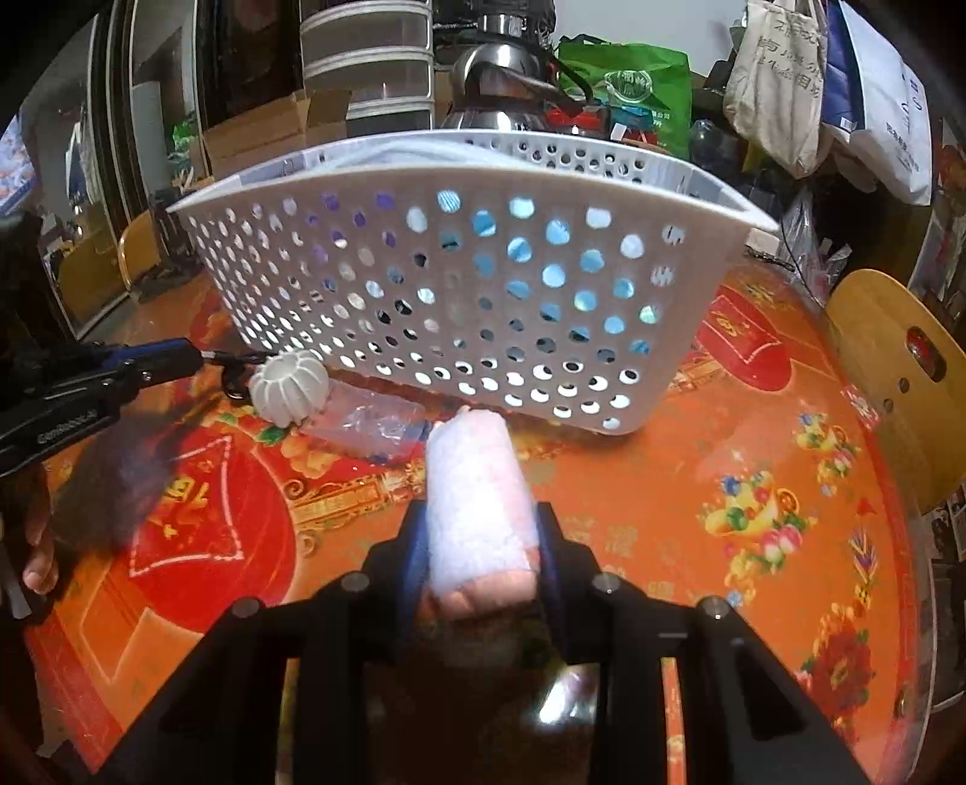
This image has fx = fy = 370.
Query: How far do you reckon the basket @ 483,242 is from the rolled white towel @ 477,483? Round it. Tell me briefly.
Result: Around 3 inches.
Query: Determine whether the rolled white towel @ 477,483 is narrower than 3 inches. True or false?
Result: True
